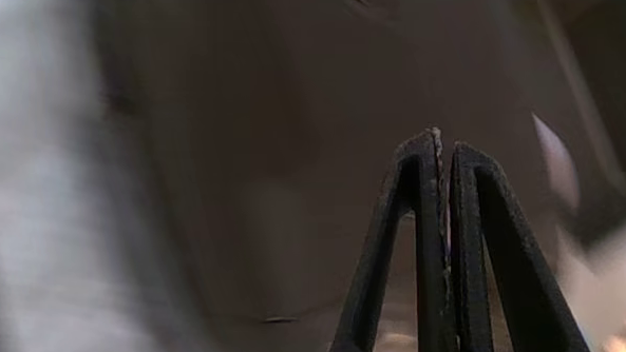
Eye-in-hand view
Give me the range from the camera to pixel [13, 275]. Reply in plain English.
Close to 455 mm.
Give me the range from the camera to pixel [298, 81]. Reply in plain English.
Close to 385 mm.
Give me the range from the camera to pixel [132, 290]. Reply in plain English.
Close to 479 mm.
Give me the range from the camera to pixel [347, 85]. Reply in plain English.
Close to 397 mm.
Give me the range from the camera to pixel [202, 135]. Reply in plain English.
Close to 370 mm.
